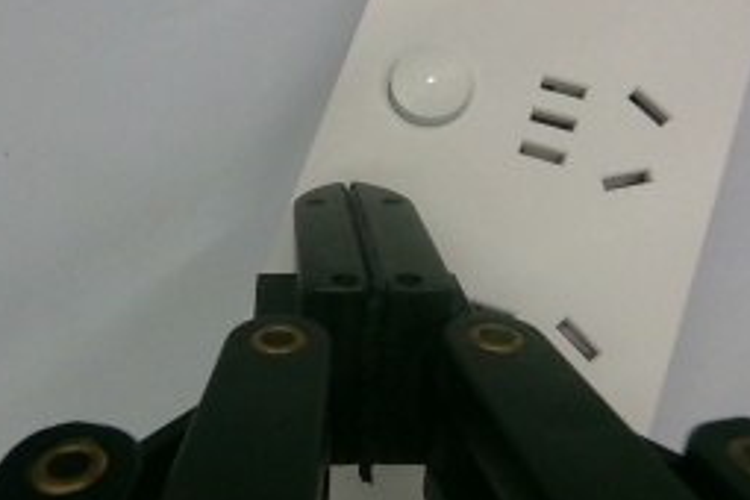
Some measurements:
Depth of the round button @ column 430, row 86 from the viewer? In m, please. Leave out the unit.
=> 0.120
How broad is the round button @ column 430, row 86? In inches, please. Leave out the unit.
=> 0.6
